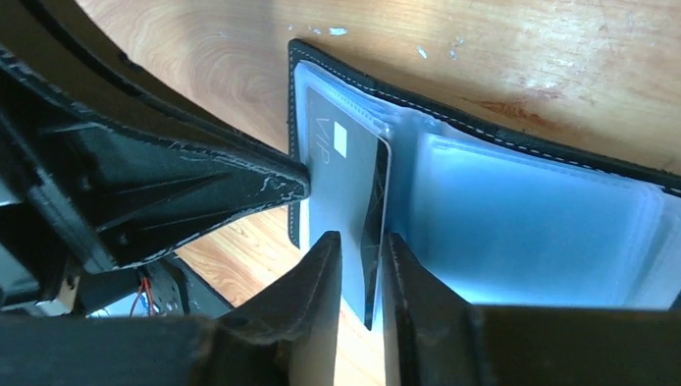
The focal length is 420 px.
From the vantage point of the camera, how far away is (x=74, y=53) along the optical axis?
0.421 ft

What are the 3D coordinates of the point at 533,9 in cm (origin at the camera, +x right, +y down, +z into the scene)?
(4.9, -4.7, 10.4)

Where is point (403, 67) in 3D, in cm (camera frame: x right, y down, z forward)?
(2.1, -4.2, 13.9)

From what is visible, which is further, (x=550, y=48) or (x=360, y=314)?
(x=360, y=314)

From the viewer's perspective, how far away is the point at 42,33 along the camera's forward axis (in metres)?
0.11

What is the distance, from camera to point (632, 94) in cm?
9.5

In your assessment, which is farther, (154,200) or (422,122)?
(154,200)

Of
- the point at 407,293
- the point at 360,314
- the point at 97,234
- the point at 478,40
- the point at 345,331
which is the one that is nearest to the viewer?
the point at 407,293

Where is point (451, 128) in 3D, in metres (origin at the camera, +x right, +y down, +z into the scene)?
(0.031, -0.018, 0.115)

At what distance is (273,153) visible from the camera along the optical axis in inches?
6.67

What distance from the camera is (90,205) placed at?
14.4cm

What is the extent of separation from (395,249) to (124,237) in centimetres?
10.6

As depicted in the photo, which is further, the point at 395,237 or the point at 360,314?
the point at 360,314

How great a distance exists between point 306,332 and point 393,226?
81mm

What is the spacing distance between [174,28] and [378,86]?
158 mm

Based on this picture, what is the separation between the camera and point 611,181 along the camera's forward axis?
0.09 metres

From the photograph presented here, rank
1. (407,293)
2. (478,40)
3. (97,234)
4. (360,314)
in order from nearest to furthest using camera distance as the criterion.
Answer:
(407,293) → (478,40) → (97,234) → (360,314)

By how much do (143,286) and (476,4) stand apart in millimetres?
413

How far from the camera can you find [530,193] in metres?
0.10

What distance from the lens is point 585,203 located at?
0.10 metres

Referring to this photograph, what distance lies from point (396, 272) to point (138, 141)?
0.312 ft

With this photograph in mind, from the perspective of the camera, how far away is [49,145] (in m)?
0.12

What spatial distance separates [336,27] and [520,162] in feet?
0.28
